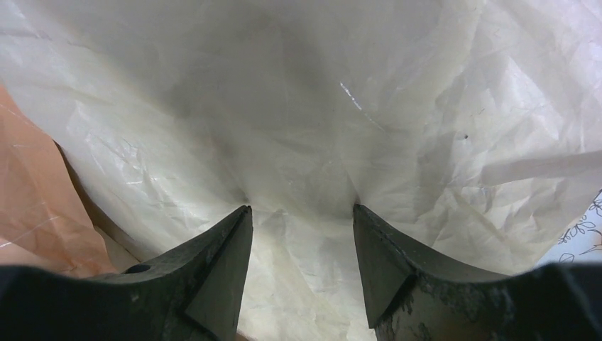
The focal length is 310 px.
Q: Between the surface at (x=346, y=93) and the surface at (x=295, y=120), what's the distance? Use metres. Roughly is fine. Number only.
A: 0.02
Q: Between the surface at (x=459, y=82) and the surface at (x=257, y=281), what's the distance? Use metres. Roughly is fine. Number only.
A: 0.16
Q: Between the surface at (x=348, y=99) and the surface at (x=543, y=171), what's the distance? Use metres. Roughly is fine. Number only.
A: 0.09
Q: At what distance from the camera does the surface at (x=543, y=171) appear? Use metres. Roughly is fine. Number only.
A: 0.12
Q: What depth does the camera see the surface at (x=348, y=99) at? Use metres. Roughly is fine. Number only.
A: 0.12
Q: Estimate how far from the lens the surface at (x=459, y=82) is. Use metres. Roughly is fine. Number only.
A: 0.11
Q: camera to the surface at (x=346, y=93) distance pls
Use metres. Roughly is fine. Number only.
A: 0.12
Q: Work out how far the surface at (x=504, y=104) is from the camera's viewpoint. Use metres. Roughly is fine. Number only.
A: 0.11
